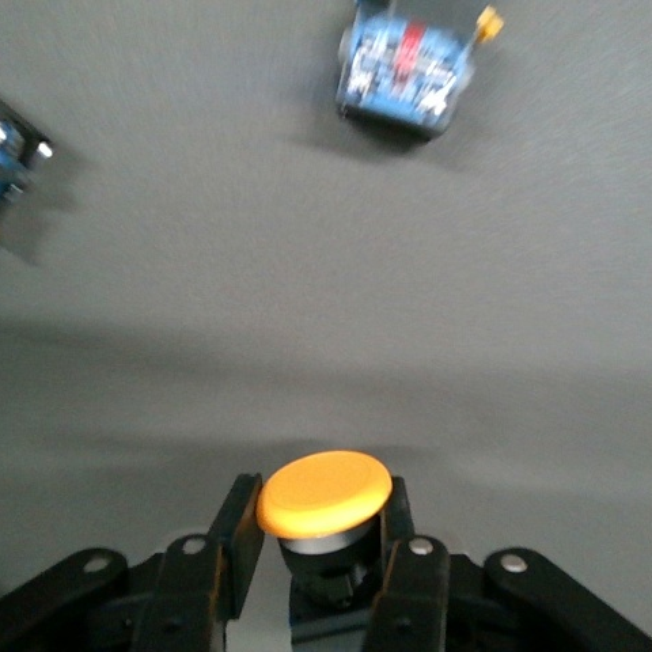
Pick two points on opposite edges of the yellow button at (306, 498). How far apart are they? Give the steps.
Actual span: about 3.9 cm
Edges: (257, 511), (390, 477)
Span in pixels = sqrt((390 - 257)^2 + (511 - 477)^2) = 137 px
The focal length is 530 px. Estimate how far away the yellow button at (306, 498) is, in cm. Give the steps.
Depth = focal length * actual span / span in pixels = 530 * 3.9 / 137 = 15.1 cm
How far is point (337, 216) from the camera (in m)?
0.180
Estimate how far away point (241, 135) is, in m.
0.174
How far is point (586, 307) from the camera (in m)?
0.188
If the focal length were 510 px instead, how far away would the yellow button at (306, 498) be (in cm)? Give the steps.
Depth = focal length * actual span / span in pixels = 510 * 3.9 / 137 = 14.5 cm
